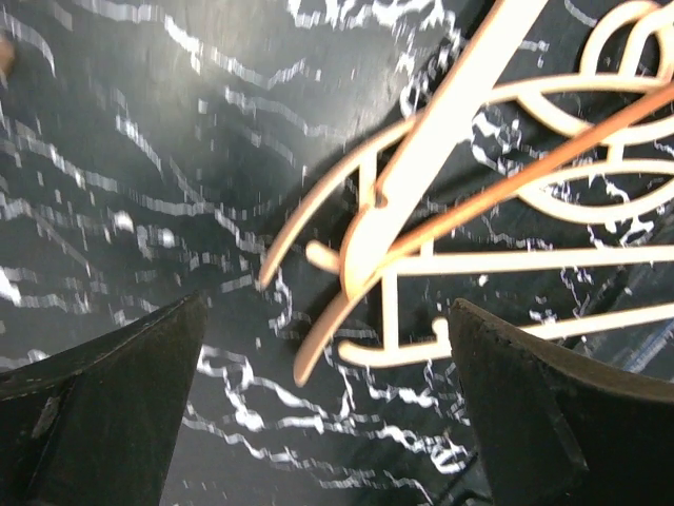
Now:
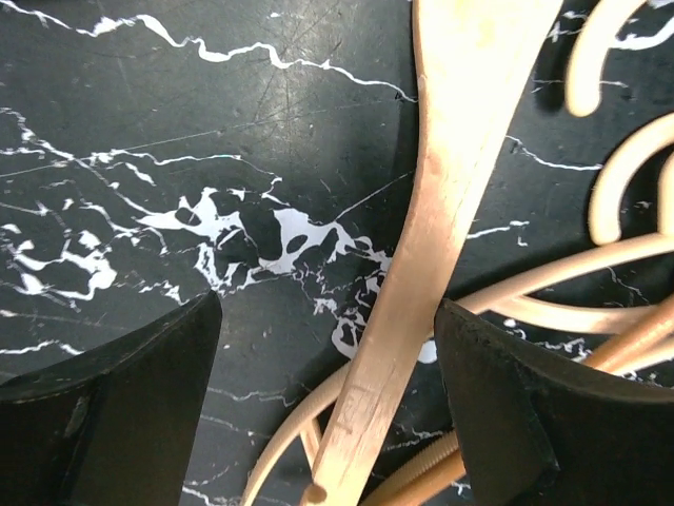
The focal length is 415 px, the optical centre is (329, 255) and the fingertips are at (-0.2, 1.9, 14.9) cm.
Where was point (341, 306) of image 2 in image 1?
[416, 70]
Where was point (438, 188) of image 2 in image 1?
out of view
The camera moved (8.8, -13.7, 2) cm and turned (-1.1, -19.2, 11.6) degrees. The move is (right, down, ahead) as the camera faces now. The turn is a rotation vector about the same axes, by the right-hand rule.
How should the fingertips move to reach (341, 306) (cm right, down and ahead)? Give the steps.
In image 1: (416, 70)
Lens distortion: small
With the camera's turn undone = (416, 70) rotated by (1.1, 19.2, -11.6) degrees = (531, 6)
Parallax in y = 6 - 306 = -300 px
Pixels from centre = 6 - 255 = -249 px
Depth = (focal length * move down - pixels from centre * move ahead) / parallax = (415 * (-13.7) - (-249) * 2) / (-300) = (-5685.5 - (-498)) / (-300) = -5187.5 / (-300) = 17.3 cm
Right of the camera = (x - centre x) * depth / focal length = (341 - 329) * 17.3 / 415 = 0.5 cm
Down from the camera = (y - centre y) * depth / focal length = (306 - 255) * 17.3 / 415 = 2.1 cm
From the fingertips = (right, down, depth) - fingertips = (0.5, 2.1, 17.3) - (-0.2, 1.9, 14.9) = (0.7, 0.2, 2.4) cm
Would closing now pinch that exact spot? no
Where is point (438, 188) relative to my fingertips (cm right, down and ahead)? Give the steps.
In image 1: out of view, so can't triangulate
Depth by eye ~ 13.2 cm
Right of the camera = (x - centre x) * depth / focal length = (438 - 329) * 13.2 / 415 = 3.5 cm
Down from the camera = (y - centre y) * depth / focal length = (188 - 255) * 13.2 / 415 = -2.1 cm
From the fingertips = (right, down, depth) - fingertips = (3.5, -2.1, 13.2) - (-0.2, 1.9, 14.9) = (3.7, -4.0, -1.7) cm
Would closing now pinch that exact spot? no
